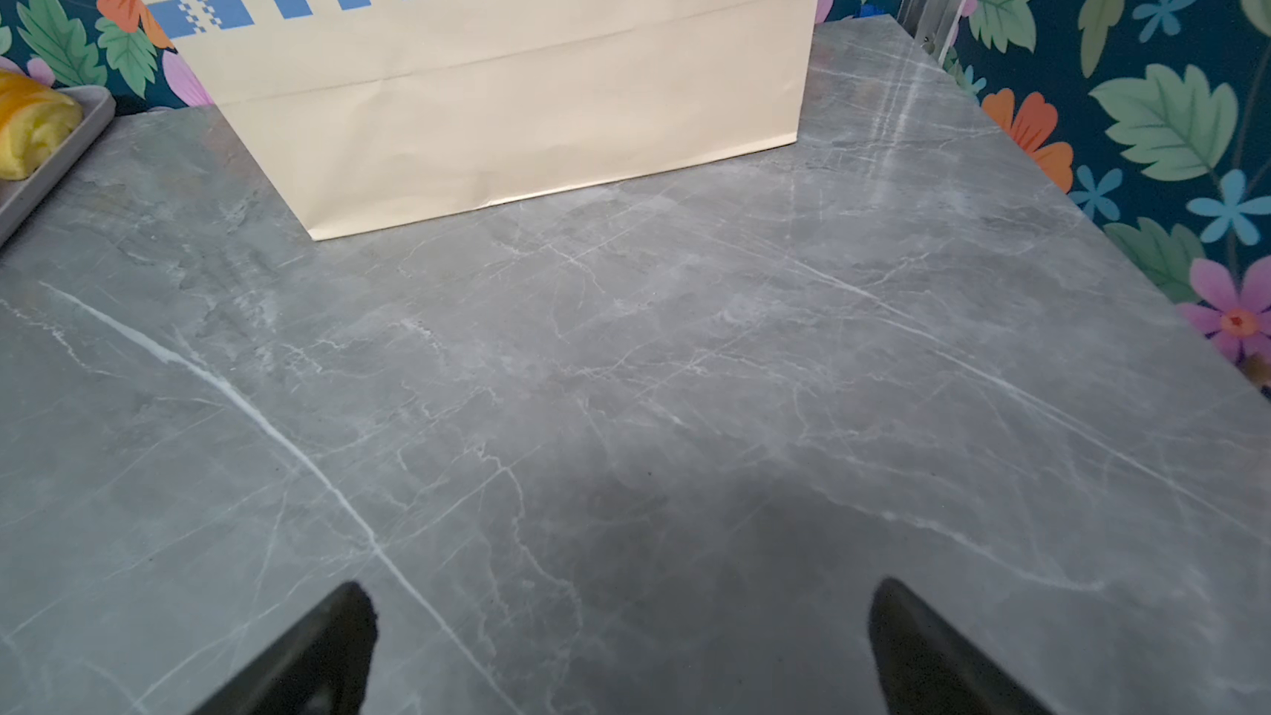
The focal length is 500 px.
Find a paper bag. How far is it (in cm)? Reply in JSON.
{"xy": [445, 52], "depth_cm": 21.6}
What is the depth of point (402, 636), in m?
0.155
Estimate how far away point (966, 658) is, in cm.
7.1
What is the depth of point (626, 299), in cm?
23.3
